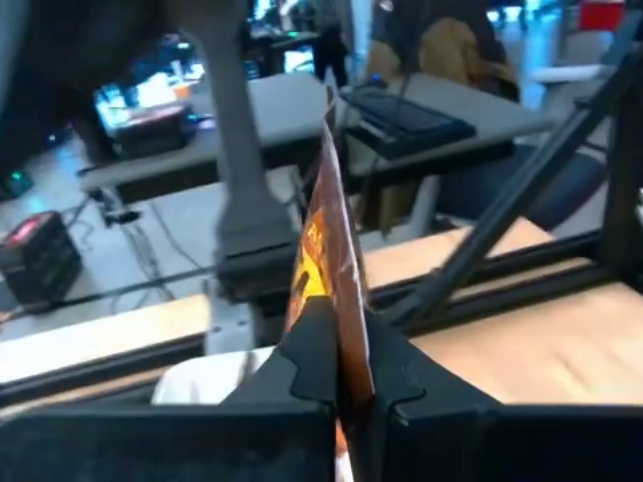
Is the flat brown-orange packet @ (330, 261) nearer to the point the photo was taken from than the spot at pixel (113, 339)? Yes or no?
Yes
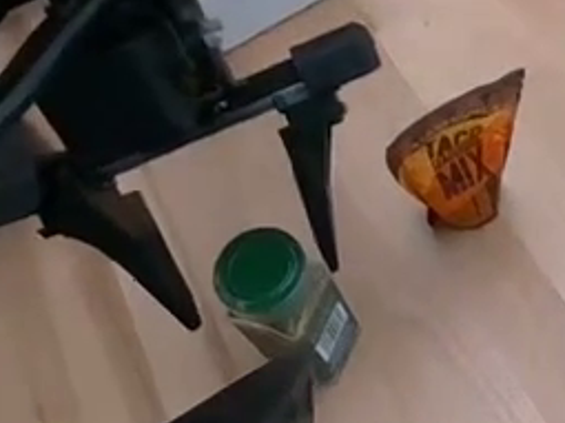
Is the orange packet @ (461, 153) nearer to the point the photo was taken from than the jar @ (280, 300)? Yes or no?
No
